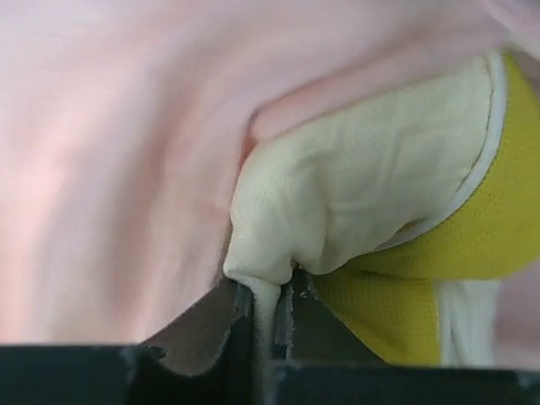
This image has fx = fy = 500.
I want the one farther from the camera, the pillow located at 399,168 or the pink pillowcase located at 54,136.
pink pillowcase
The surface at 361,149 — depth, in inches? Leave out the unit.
4.5
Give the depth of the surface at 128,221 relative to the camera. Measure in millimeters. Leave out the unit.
155
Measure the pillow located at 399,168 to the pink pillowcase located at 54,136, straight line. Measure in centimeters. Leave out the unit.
11.8
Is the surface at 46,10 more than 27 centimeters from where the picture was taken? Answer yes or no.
no
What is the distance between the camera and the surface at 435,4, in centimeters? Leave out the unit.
11.8
